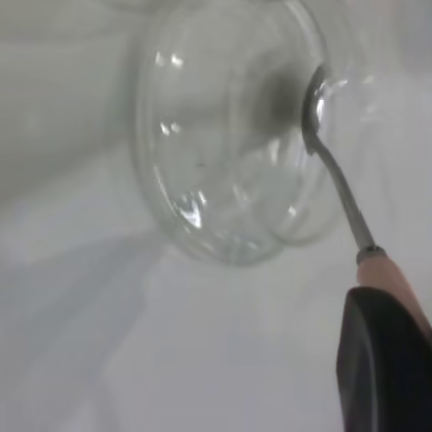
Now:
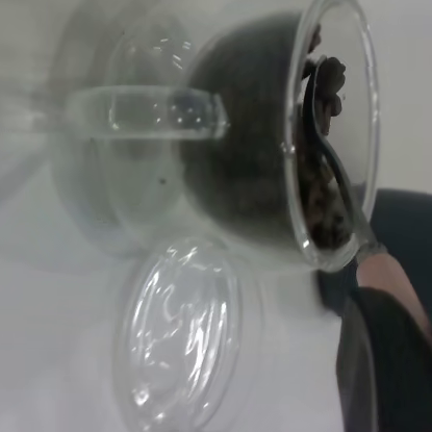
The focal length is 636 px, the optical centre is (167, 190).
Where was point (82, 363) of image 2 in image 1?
[124, 174]
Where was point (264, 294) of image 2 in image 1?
[376, 48]
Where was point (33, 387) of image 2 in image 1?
[57, 215]
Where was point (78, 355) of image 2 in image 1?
[115, 164]
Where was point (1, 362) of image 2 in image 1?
out of view
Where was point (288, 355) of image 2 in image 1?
[419, 122]
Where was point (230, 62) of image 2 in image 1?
out of view
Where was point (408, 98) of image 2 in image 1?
out of view
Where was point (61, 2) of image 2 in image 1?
out of view
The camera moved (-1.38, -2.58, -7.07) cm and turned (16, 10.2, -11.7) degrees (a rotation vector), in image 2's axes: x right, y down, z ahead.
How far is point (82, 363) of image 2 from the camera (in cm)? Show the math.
In image 1: (124, 174)
Lens distortion: small
Corrected for the turn = (124, 174) rotated by (-16, -10.2, 11.7) degrees = (-10, 335)
Parallax in x = -10 - 82 = -92 px
Pixels from centre = -10 - 167 = -177 px
Depth = (focal length * move right - pixels from centre * move ahead) / parallax = (636 * (-1.38) - (-177) * (-7.07)) / (-92) = (-877.68 - 1251.39) / (-92) = -2129.07 / (-92) = 23.1 cm
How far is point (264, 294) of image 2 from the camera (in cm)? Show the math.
In image 1: (376, 48)
Lens distortion: small
Corrected for the turn = (376, 48) rotated by (-16, -10.2, 11.7) degrees = (260, 261)
Parallax in y = 261 - 294 = -33 px
Pixels from centre = 261 - 190 = 71 px
Depth = (focal length * move down - pixels from centre * move ahead) / parallax = (636 * (-2.58) - 71 * (-7.07)) / (-33) = (-1640.88 - (-501.97)) / (-33) = -1138.91 / (-33) = 34.5 cm
